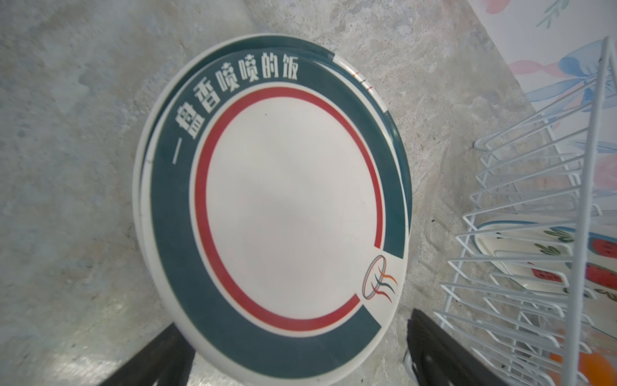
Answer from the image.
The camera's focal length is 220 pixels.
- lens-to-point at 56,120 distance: 10.9 cm
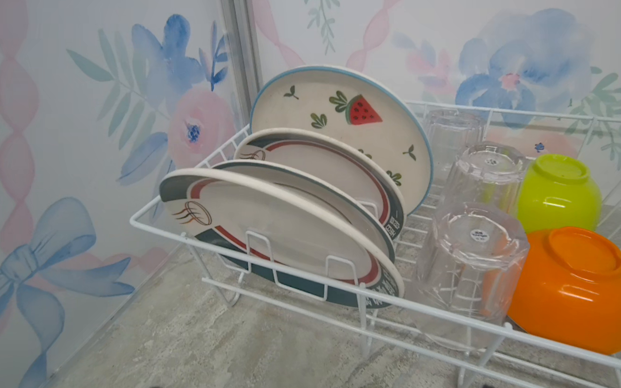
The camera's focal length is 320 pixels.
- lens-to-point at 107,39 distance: 34.7 cm
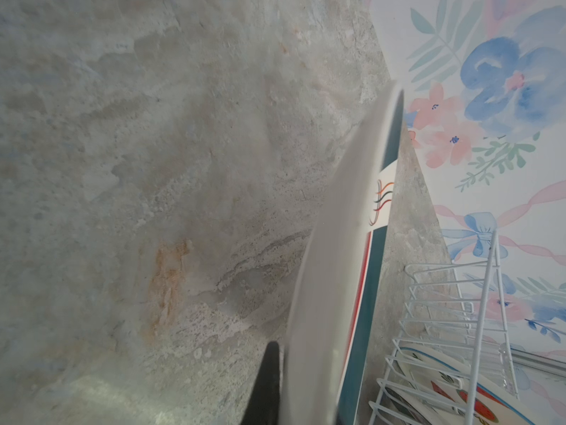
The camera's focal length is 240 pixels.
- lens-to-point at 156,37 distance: 14.6 cm
